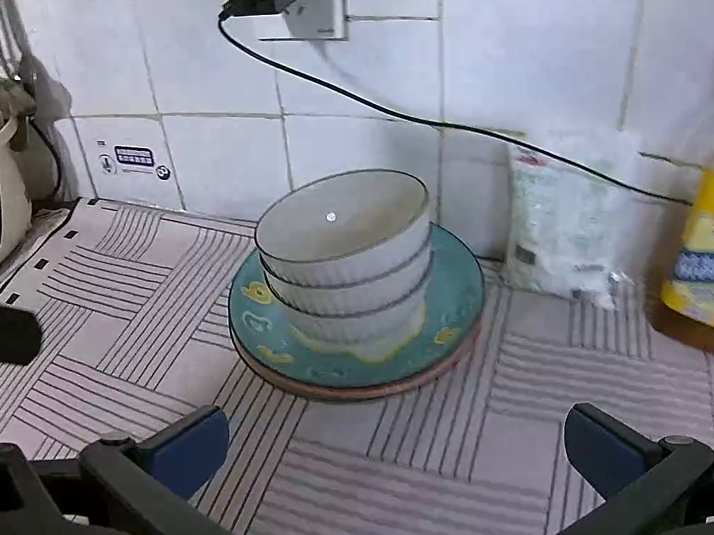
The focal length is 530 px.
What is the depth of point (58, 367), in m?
0.41
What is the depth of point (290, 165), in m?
0.50
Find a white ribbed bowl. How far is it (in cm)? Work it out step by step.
Location: (345, 229)
Endpoints: (257, 246), (429, 212)
Apparent size = √((429 − 257)² + (246 − 212)²) = 175 px
Real size ≈ 11.7 cm
Distance = focal length × real size / apparent size = 530 × 11.7 / 175 = 35.4 cm
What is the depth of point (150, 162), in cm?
54.7
